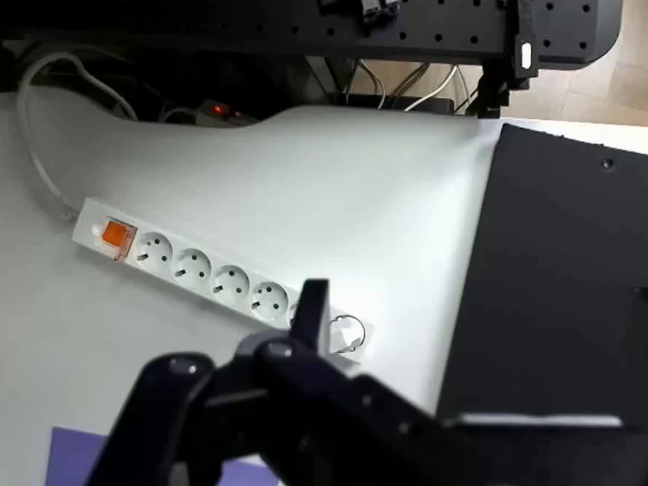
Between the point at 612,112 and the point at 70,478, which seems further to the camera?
the point at 612,112

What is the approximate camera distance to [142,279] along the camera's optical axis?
24.06 inches

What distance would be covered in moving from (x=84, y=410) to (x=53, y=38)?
1.283ft

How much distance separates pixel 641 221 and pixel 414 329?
0.875ft

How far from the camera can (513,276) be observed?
0.563 meters

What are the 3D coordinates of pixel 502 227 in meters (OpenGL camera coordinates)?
(0.191, 0.017, -0.561)

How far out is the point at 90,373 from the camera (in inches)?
24.62

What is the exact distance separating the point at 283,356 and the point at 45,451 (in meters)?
0.640

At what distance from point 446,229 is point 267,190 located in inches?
7.82

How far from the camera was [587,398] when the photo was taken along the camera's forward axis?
559mm

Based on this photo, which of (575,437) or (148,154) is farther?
(148,154)

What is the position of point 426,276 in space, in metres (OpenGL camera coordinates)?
(0.112, -0.036, -0.581)

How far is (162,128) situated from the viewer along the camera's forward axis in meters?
0.596

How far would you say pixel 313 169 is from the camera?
0.584m

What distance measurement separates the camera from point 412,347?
0.588 meters

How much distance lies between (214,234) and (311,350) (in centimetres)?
49.7

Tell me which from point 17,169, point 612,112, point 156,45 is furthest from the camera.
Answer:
point 612,112

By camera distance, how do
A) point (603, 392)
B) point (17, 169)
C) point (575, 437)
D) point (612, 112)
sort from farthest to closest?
point (612, 112), point (17, 169), point (603, 392), point (575, 437)

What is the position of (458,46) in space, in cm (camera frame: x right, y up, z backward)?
(11.8, 17.3, -46.4)

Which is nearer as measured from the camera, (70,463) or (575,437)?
(575,437)

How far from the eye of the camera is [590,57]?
458mm

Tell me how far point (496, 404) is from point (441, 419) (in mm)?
61

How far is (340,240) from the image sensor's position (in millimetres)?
588
